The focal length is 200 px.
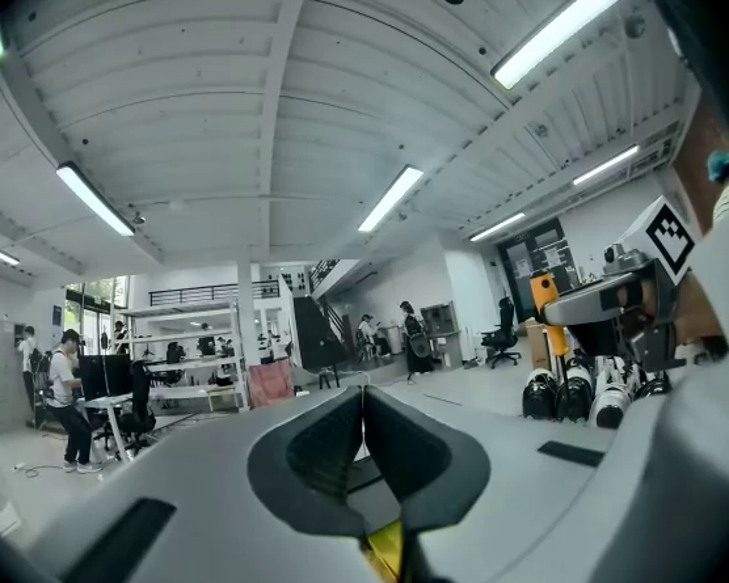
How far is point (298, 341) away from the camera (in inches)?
198.11

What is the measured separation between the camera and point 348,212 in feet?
9.45

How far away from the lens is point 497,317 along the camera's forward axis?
4.30 metres

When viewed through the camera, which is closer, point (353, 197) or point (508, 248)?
point (353, 197)

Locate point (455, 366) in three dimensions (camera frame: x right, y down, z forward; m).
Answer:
(1.862, 1.532, 3.736)

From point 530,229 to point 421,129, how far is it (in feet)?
14.90

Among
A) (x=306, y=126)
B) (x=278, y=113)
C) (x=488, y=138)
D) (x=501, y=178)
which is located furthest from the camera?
(x=501, y=178)

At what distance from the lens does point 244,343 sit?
111.34 inches

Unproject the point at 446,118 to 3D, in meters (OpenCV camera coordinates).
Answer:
(0.790, -1.648, 1.453)

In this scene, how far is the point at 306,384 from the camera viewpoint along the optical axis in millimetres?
2529

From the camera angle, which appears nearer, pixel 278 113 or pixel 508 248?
pixel 278 113

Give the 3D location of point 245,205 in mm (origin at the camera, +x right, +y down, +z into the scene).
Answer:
(-1500, -1096, 2165)

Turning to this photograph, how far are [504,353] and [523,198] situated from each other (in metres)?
2.91

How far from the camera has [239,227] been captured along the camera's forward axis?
258.4cm

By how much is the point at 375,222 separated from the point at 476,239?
8.150ft

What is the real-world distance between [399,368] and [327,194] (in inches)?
138.79

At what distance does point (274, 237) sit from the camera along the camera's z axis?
313.3 cm

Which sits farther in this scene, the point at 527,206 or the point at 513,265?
the point at 513,265

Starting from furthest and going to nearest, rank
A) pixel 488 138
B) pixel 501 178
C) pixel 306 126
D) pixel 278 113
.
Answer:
pixel 501 178 → pixel 488 138 → pixel 306 126 → pixel 278 113

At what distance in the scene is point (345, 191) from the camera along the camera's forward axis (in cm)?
237.6

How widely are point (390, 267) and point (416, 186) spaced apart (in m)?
2.70

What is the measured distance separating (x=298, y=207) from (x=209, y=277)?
7.14 metres

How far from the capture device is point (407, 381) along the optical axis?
357.2 cm
